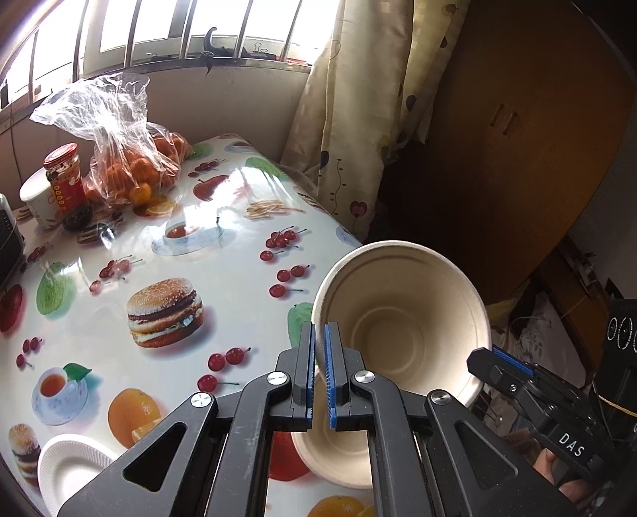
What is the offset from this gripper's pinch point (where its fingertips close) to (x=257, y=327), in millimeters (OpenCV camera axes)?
(-65, 32, 129)

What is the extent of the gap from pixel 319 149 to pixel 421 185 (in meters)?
0.444

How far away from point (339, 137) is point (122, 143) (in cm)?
43.7

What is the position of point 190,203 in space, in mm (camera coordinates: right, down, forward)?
(-208, -106, 358)

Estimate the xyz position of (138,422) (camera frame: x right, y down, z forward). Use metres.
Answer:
(-0.170, 0.148, 0.151)

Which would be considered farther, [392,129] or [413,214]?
[413,214]

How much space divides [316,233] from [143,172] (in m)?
0.306

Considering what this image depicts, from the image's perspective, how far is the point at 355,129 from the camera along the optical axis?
469mm

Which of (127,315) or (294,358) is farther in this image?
(127,315)

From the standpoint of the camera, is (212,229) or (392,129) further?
(392,129)

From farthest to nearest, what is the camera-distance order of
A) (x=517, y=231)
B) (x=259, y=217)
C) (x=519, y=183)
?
(x=517, y=231)
(x=519, y=183)
(x=259, y=217)

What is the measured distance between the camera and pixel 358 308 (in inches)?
6.77

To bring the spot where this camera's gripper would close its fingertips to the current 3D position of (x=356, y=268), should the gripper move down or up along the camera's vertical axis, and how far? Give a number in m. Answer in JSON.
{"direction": "up", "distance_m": 0.034}

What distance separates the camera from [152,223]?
1.016 ft

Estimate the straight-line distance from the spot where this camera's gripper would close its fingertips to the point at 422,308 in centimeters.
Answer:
9.8

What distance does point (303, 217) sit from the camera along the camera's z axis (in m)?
0.387

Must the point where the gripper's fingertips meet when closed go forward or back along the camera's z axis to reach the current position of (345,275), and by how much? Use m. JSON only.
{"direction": "forward", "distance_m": 0.026}

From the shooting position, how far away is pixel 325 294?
0.143 meters

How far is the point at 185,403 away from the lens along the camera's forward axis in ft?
0.204

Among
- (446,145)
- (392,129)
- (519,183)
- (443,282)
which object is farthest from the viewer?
(446,145)

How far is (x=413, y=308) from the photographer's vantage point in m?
0.183

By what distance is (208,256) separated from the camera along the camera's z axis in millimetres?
302

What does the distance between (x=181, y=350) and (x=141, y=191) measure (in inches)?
10.54

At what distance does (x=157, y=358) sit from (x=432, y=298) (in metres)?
0.265

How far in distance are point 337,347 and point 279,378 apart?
0.100 ft

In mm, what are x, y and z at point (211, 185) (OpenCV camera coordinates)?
(-192, -149, 399)

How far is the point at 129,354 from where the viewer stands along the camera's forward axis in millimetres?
190
